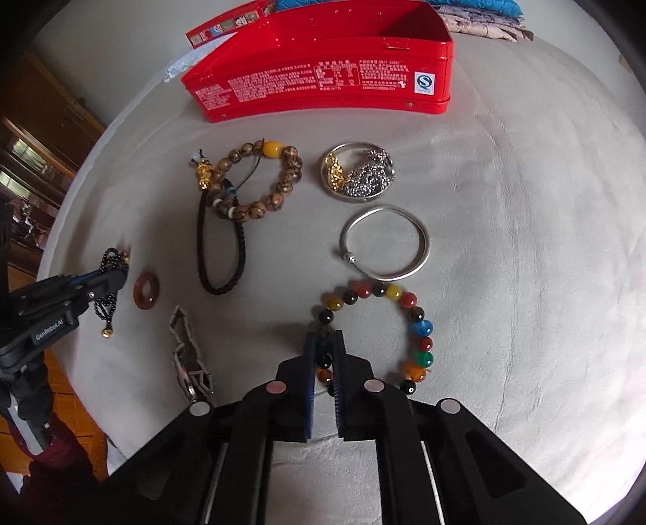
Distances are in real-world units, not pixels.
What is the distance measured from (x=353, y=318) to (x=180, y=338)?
0.109 meters

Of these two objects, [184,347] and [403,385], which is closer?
[403,385]

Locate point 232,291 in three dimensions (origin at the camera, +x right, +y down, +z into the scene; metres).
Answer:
(-0.055, 0.010, 0.144)

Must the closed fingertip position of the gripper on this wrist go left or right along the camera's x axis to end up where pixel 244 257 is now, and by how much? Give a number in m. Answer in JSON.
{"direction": "left", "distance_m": 0.048}

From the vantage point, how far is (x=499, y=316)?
0.105 m

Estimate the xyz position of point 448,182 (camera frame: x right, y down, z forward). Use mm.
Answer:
(79, -58, 134)

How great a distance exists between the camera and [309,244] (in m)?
0.141

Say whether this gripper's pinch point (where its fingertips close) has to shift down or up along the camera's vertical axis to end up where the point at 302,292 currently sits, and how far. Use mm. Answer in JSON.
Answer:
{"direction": "up", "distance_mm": 27}

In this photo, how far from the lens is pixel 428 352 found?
0.356ft

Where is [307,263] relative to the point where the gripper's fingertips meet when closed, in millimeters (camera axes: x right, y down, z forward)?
(-10, -43, 9)

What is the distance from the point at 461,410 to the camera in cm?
6.0

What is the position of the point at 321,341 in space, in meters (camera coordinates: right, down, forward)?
(-0.001, 0.033, 0.121)

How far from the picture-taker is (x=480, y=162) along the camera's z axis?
132mm

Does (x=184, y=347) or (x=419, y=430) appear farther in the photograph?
(x=184, y=347)

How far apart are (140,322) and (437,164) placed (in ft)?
0.813

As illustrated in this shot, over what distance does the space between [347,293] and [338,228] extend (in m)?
0.040

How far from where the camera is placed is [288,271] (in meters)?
0.139

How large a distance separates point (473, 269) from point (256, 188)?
0.148 m

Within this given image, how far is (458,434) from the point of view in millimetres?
50

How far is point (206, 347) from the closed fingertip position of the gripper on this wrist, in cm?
7.4

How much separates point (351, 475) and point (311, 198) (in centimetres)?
16.3

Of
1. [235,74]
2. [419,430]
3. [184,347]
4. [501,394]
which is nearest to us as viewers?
[419,430]

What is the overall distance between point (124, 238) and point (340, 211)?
22.4 centimetres

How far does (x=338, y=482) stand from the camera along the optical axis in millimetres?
96

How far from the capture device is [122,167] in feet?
0.850

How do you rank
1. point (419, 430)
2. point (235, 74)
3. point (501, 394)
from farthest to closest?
point (235, 74), point (501, 394), point (419, 430)

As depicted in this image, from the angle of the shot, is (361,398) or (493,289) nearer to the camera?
(361,398)
